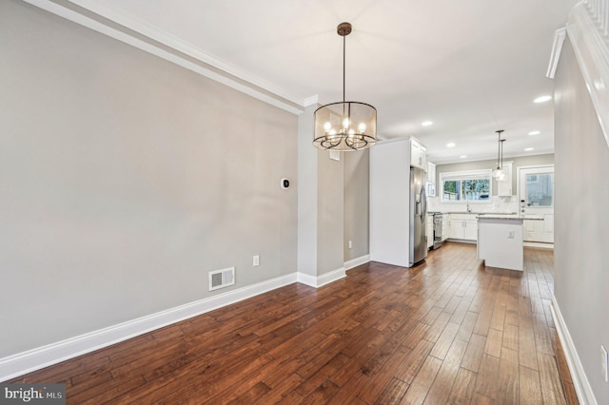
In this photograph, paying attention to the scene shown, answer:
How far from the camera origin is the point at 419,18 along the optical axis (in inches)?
77.4

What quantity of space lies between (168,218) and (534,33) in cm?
373

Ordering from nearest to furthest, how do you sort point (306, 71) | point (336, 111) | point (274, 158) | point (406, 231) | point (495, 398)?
1. point (495, 398)
2. point (336, 111)
3. point (306, 71)
4. point (274, 158)
5. point (406, 231)

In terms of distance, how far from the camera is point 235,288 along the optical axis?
9.52ft

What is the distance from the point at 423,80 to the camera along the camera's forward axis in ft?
9.67

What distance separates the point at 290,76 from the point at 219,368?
2964 millimetres

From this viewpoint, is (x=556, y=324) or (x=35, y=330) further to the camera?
(x=556, y=324)

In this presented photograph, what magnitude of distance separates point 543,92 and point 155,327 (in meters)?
5.40

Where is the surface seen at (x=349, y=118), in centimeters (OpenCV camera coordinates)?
(39, -73, 207)

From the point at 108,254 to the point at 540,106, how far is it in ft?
19.1

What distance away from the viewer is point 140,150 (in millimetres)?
2168

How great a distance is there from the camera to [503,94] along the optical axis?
10.8 ft

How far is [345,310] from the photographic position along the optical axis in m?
2.71

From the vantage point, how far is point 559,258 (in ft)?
7.63

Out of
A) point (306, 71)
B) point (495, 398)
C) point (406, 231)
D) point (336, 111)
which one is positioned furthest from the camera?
point (406, 231)

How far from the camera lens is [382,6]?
1.84 metres

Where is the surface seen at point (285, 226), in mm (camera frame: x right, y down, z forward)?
(-269, 351, 3486)

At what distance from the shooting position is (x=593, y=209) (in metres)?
1.42

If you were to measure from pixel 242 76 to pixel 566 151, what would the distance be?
321 centimetres

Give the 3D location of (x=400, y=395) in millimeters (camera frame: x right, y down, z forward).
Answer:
(593, 1200, 1493)

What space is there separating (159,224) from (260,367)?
5.03ft

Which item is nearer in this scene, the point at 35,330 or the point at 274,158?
the point at 35,330

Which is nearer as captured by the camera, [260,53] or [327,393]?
[327,393]
